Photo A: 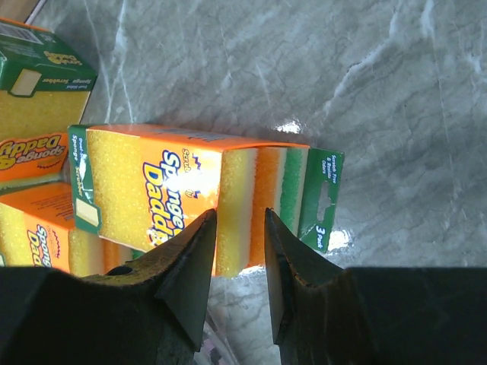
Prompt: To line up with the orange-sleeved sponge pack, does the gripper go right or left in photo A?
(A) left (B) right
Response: A

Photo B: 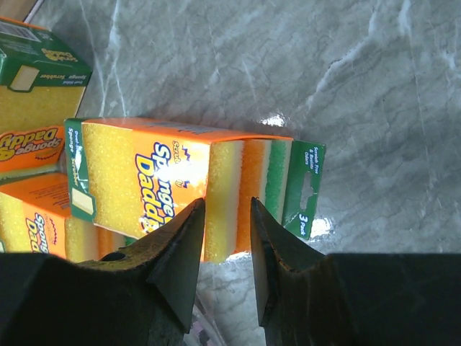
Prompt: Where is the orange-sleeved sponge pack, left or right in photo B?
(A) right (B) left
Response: B

